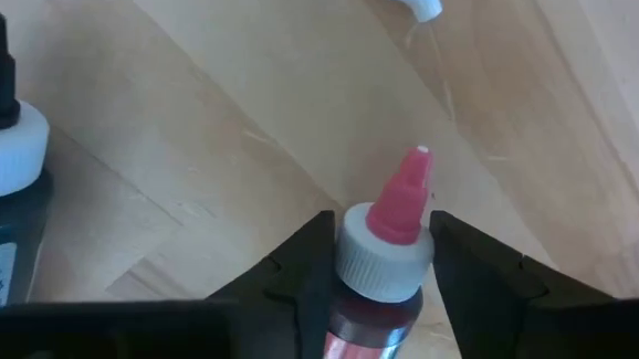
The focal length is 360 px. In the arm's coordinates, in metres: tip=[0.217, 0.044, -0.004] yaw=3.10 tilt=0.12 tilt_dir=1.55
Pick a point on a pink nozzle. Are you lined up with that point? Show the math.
Pink nozzle: pixel (395, 213)
Where the gripper would land: (383, 223)
Gap right in the image ≈ 0.001 m
Gap up in the image ≈ 0.012 m
Image right, in the arm's axes = (cos(yaw), sin(yaw)) = (cos(3.10), sin(3.10)) = (-0.999, 0.042)
Image up, in the arm's axes = (-sin(yaw), cos(yaw)) = (-0.042, -0.999)
Move = gap right × image right + gap up × image up = 0.001 × (-0.999, 0.042) + 0.012 × (-0.042, -0.999) = (-0.002, -0.012) m
New position = tip + move = (0.217, 0.044) + (-0.002, -0.012) = (0.215, 0.032) m
Length of the move = √((-0.002)² + (-0.012)²) = 0.012 m
Lined up (within 0.02 m)? 0.012 < 0.02, so yes
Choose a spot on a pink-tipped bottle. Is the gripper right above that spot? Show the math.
Pink-tipped bottle: pixel (385, 242)
Where the gripper would land: (383, 223)
Gap right in the image ≈ -0.001 m
Gap up in the image ≈ 0.005 m, ignoring height (the point only appears below the landing spot because of the viewpoint)
Image right, in the arm's axes = (cos(yaw), sin(yaw)) = (cos(3.10), sin(3.10)) = (-0.999, 0.042)
Image up, in the arm's axes = (-sin(yaw), cos(yaw)) = (-0.042, -0.999)
Move = gap right × image right + gap up × image up = -0.001 × (-0.999, 0.042) + 0.005 × (-0.042, -0.999) = (0.001, -0.005) m
New position = tip + move = (0.217, 0.044) + (0.001, -0.005) = (0.218, 0.039) m
Length of the move = √(0.001² + (-0.005)²) = 0.005 m
Lined up (within 0.02 m)? 0.005 < 0.02, so yes
